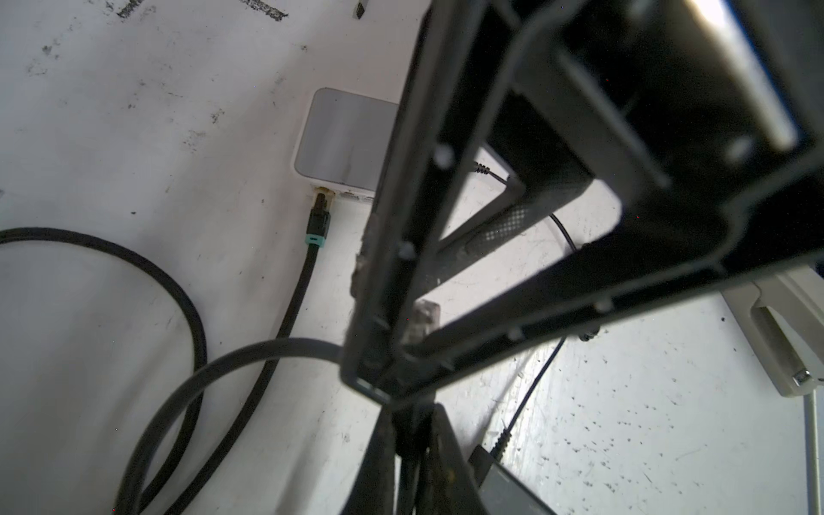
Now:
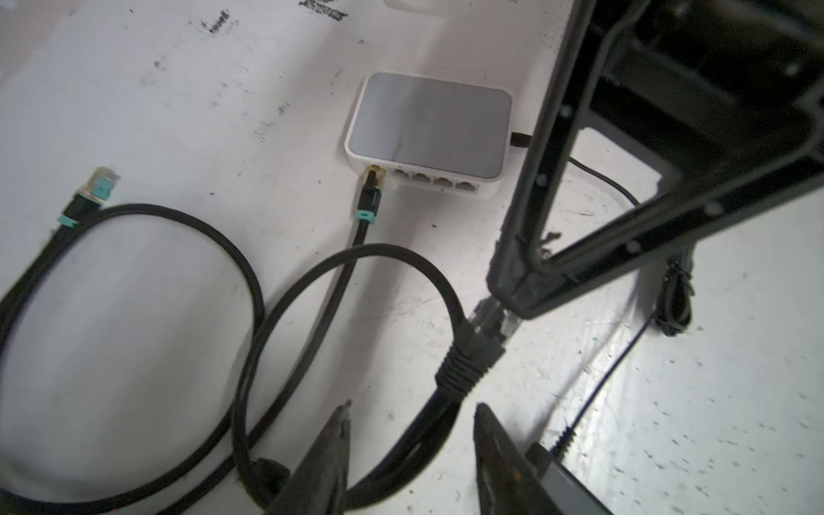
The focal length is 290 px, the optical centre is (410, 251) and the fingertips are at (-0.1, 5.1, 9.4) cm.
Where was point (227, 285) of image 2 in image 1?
[159, 316]
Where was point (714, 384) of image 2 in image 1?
[616, 377]
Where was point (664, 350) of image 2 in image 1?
[580, 352]
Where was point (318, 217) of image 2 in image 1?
[262, 239]
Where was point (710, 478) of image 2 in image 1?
[611, 454]
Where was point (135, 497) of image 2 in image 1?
out of view
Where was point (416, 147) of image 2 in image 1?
[365, 171]
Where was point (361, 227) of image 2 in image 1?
[311, 252]
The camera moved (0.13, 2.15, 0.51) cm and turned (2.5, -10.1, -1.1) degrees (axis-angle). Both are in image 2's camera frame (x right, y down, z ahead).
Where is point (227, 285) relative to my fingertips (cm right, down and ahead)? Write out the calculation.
Match in image 1: (159, 316)
Lens distortion: small
With the camera's turn undone = (159, 316) rotated by (-2.5, 10.1, 1.1) degrees = (234, 317)
Parallax in y = 317 - 285 = 32 px
Pixels from centre = 317 - 251 = 66 px
Depth = (focal length * move down - pixels from centre * move ahead) / parallax = (290 * 2.15 - 66 * 0.51) / 32 = (623.5 - 33.66) / 32 = 589.84 / 32 = 18.4 cm
Right of the camera ~ -11.6 cm
Down from the camera ~ 2.0 cm
Offset = (right, down, depth) - fingertips = (-11.6, 2.0, 18.4) - (-0.1, 5.1, 9.4) = (-11.5, -3.1, 9.0) cm
If I closed now, would that point be between the fingertips? no
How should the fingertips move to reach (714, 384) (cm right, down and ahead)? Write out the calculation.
Match in image 1: (616, 377)
Lens distortion: small
With the camera's turn undone = (616, 377) rotated by (-2.5, 10.1, 1.1) degrees = (708, 420)
Parallax in y = 420 - 384 = 36 px
Pixels from centre = 420 - 251 = 169 px
Depth = (focal length * move down - pixels from centre * move ahead) / parallax = (290 * 2.15 - 169 * 0.51) / 36 = (623.5 - 86.19) / 36 = 537.31 / 36 = 14.9 cm
Right of the camera ~ 15.7 cm
Down from the camera ~ 6.4 cm
Offset = (right, down, depth) - fingertips = (15.7, 6.4, 14.9) - (-0.1, 5.1, 9.4) = (15.8, 1.3, 5.5) cm
If I closed now, would that point be between the fingertips? no
